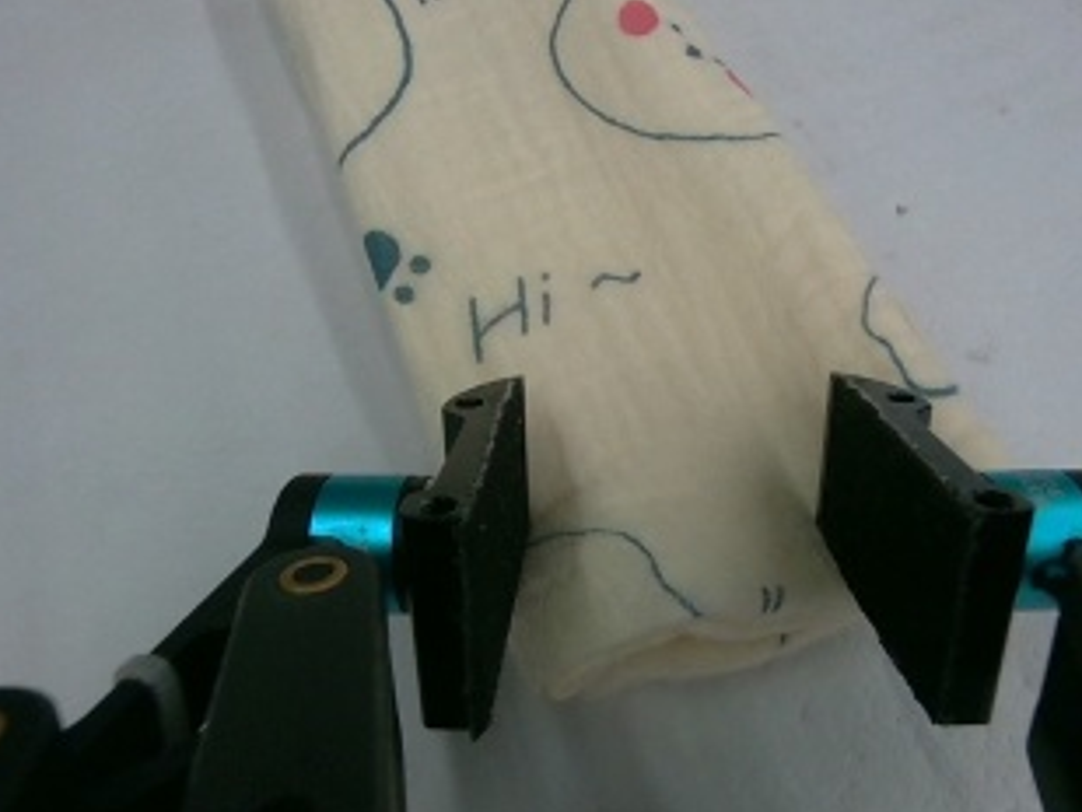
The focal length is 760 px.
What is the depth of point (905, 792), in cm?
9.5
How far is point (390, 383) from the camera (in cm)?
12.0
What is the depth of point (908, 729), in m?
0.099
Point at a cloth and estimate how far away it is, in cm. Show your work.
Position in the image: (611, 253)
Edges: (412, 371), (825, 205)
Span in pixels = √((825 - 412)² + (371 - 205)²) = 445 px
True span ≈ 6.8 cm
Distance = focal length × true span / span in pixels = 760 × 6.8 / 445 = 11.6 cm
